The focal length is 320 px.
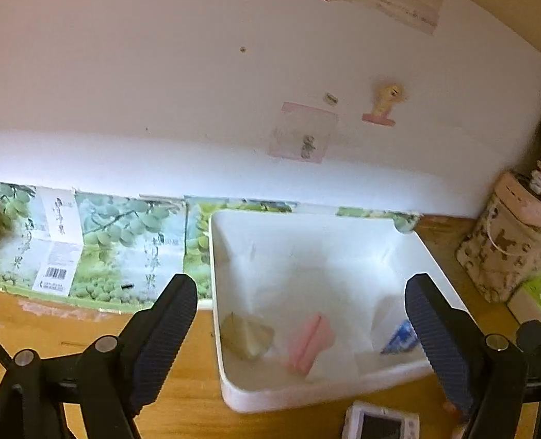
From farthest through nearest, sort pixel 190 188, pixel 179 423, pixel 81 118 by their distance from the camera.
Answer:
pixel 190 188 > pixel 81 118 > pixel 179 423

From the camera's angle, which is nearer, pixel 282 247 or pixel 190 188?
pixel 190 188

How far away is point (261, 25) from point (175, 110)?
12.8 cm

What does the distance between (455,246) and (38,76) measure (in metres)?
0.745

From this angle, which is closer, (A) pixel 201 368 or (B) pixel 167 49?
(B) pixel 167 49

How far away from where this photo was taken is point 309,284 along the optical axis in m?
0.451

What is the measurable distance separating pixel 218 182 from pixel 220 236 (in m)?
0.081

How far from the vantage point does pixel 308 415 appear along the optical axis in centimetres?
29.6

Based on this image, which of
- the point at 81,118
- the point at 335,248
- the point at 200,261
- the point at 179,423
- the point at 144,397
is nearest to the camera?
the point at 144,397

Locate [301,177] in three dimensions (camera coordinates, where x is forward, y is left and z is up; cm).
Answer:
(40.2, -3.9, 5.4)

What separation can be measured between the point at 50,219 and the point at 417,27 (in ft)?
1.774

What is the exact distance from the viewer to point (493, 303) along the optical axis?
1.576 ft

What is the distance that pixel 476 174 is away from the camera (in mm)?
456

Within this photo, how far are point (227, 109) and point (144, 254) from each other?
0.236 m

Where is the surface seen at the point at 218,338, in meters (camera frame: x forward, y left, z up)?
(0.264, 0.047, -0.105)

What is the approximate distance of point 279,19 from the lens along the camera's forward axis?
27.3cm

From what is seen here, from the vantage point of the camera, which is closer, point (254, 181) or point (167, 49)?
point (167, 49)

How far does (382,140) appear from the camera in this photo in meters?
0.386

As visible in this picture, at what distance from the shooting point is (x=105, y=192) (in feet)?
1.193

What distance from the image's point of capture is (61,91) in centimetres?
27.4

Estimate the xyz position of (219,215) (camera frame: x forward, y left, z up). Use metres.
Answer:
(0.405, 0.065, 0.005)

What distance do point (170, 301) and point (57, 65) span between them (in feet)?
1.044

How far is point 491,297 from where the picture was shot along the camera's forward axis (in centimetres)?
47.6
